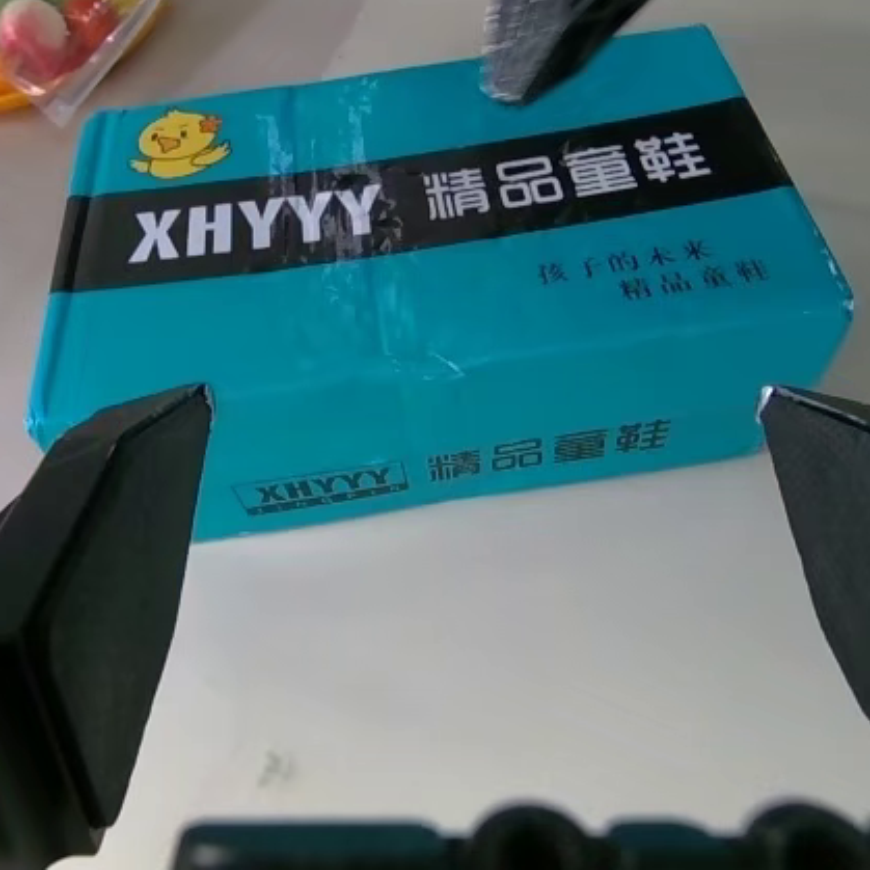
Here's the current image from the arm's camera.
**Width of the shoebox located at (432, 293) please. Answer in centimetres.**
Width-wise, the shoebox located at (432, 293) comes in at 13.2 centimetres.

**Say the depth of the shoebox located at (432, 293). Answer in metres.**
Relative to the camera, the shoebox located at (432, 293) sits at a depth of 0.205 metres.

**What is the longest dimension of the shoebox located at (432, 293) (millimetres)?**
Judging from the image, the shoebox located at (432, 293) is about 199 millimetres long.

